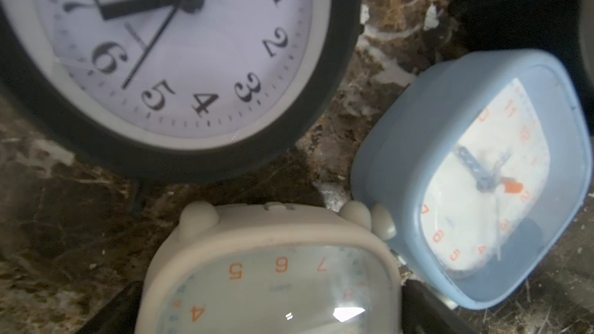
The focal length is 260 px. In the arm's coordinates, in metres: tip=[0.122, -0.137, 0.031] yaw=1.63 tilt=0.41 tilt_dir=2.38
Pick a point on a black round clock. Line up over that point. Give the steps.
Black round clock: pixel (167, 38)
Going straight down, the gripper lands at: (256, 256)
Error right in the image ≈ -0.029 m
Error up in the image ≈ 0.081 m
Image right, in the arm's axes = (cos(yaw), sin(yaw)) = (cos(1.63), sin(1.63)) = (-0.059, 0.998)
Image up, in the arm's axes = (-sin(yaw), cos(yaw)) = (-0.998, -0.059)
Move = error right · image right + error up · image up = -0.029 · (-0.059, 0.998) + 0.081 · (-0.998, -0.059) = (-0.079, -0.034) m
Goal = tip + move = (0.122, -0.137) + (-0.079, -0.034) = (0.043, -0.171) m
Distance to move = √((-0.079)² + (-0.034)²) = 0.086 m
Lined up before moving (within 0.02 m)? 0.086 ≥ 0.02, so no
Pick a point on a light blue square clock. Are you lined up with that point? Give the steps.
Light blue square clock: pixel (471, 177)
Going straight down, the gripper lands at: (256, 256)
Error right in the image ≈ 0.088 m
Error up in the image ≈ 0.035 m
Image right, in the arm's axes = (cos(yaw), sin(yaw)) = (cos(1.63), sin(1.63)) = (-0.059, 0.998)
Image up, in the arm's axes = (-sin(yaw), cos(yaw)) = (-0.998, -0.059)
Move = error right · image right + error up · image up = 0.088 · (-0.059, 0.998) + 0.035 · (-0.998, -0.059) = (-0.040, 0.086) m
Goal = tip + move = (0.122, -0.137) + (-0.040, 0.086) = (0.082, -0.051) m
Distance to move = √((-0.040)² + 0.086²) = 0.095 m
Lined up (within 0.02 m)? 0.095 ≥ 0.02, so no
